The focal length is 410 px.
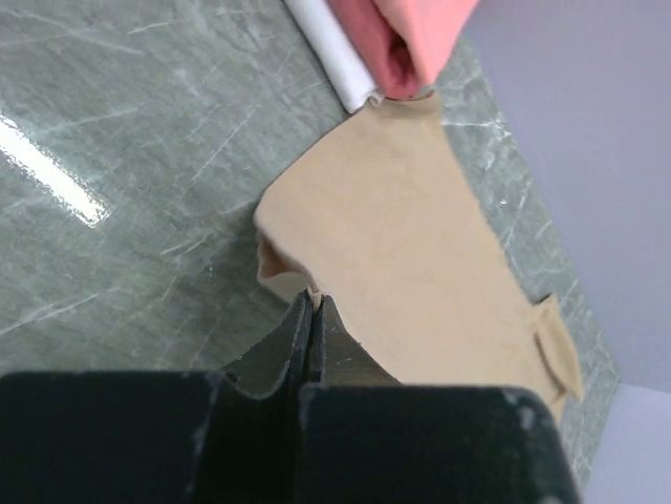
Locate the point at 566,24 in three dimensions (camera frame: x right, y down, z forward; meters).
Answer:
(0.260, -0.256, 0.453)

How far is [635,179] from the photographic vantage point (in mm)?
540

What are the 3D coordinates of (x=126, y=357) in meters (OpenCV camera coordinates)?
(-0.144, 0.071, 0.283)

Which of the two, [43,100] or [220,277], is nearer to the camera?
[43,100]

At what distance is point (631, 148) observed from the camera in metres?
0.51

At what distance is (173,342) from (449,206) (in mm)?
345

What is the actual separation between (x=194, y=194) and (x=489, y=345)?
0.43m

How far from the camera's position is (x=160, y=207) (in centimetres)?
29.6

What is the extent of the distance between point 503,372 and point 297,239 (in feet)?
1.27

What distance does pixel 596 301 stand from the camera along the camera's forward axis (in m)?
0.76

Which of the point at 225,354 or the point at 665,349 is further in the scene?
the point at 665,349

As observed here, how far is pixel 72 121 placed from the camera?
26.1 centimetres

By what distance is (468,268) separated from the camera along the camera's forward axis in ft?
1.70

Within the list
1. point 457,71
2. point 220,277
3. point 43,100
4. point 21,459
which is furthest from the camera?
point 457,71

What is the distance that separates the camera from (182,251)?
0.31 metres

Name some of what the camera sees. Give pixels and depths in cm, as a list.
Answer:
- cloth [409,242]: 45.2 cm

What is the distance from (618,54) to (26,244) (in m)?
0.58

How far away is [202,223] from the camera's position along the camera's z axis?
315mm
